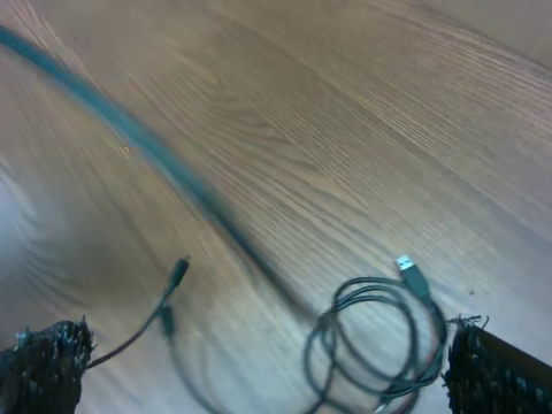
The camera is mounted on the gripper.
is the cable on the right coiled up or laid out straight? It's coiled up in loose loops.
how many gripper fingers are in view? Two gripper fingers are in view.
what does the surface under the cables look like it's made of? Wood, or a wood-grain laminate
How much distance separates the camera from point x=418, y=162? Answer in a sentence. The estimated depth of point x=418, y=162 from the camera is 0.387 m.
Is point x=420, y=45 farther from the camera than the coil @ x=435, y=338, or is it the other way around? Answer in a sentence. In terms of distance to the camera, between point x=420, y=45 and the coil @ x=435, y=338 the larger belongs to point x=420, y=45.
Point x=257, y=98 — depth? Answer in a sentence. The camera sees point x=257, y=98 at a depth of 0.460 m.
